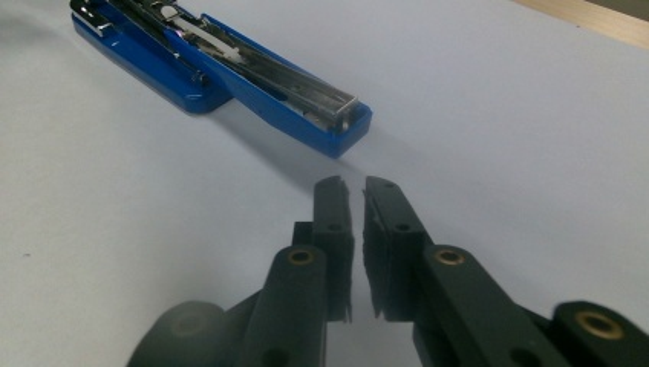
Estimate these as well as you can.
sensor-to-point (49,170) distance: 15 centimeters
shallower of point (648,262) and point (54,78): point (648,262)
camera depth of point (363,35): 23 centimeters
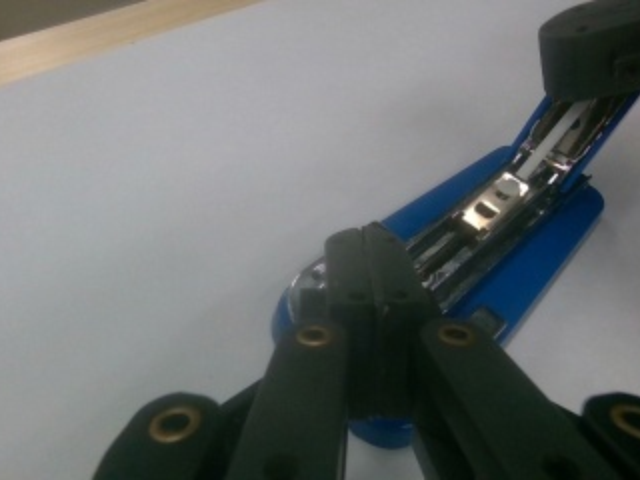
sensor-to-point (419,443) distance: 7 centimeters
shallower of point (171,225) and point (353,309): point (353,309)
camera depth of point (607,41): 12 centimeters
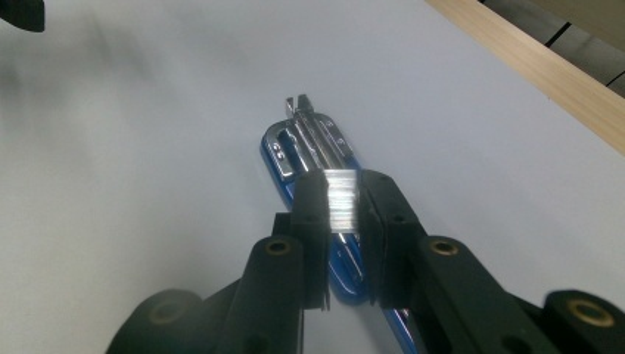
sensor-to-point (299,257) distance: 7 centimeters
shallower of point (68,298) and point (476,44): point (68,298)
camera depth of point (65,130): 24 centimeters
